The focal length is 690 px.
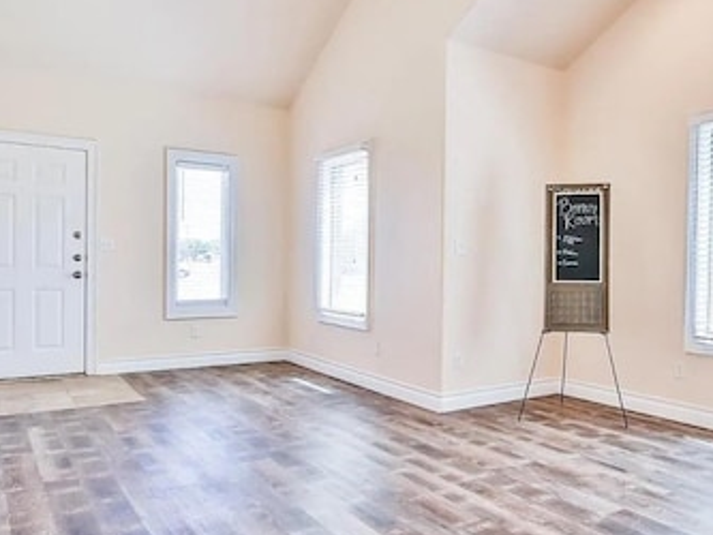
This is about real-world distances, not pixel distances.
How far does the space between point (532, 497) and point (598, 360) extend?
2346 mm

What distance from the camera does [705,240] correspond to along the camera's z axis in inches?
175

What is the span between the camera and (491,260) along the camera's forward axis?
5305 millimetres

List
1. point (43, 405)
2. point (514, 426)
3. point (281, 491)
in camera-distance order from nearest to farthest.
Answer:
1. point (281, 491)
2. point (514, 426)
3. point (43, 405)

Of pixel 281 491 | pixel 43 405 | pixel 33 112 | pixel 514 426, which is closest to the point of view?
pixel 281 491

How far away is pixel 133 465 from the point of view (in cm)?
400

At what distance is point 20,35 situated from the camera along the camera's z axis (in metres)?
6.37

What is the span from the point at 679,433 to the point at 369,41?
13.3 feet

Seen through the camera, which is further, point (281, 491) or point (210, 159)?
point (210, 159)

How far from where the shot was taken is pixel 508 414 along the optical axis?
195 inches

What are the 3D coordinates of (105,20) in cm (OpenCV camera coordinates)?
(-203, -206, 628)

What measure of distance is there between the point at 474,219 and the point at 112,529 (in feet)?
10.5

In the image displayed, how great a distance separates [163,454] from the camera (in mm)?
4201

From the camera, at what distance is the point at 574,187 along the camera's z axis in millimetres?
4880

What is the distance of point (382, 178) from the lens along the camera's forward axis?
5.87 m

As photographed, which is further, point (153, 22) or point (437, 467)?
point (153, 22)

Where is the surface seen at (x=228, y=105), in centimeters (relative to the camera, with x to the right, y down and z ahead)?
(-127, -166, 753)

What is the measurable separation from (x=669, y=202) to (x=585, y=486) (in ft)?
7.68

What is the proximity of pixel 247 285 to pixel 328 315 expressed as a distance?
1.26m

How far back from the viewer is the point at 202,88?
7294 millimetres

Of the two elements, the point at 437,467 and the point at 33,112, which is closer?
the point at 437,467

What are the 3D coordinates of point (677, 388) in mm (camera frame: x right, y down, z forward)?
(2273, 861, 4572)

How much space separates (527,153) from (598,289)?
134 centimetres
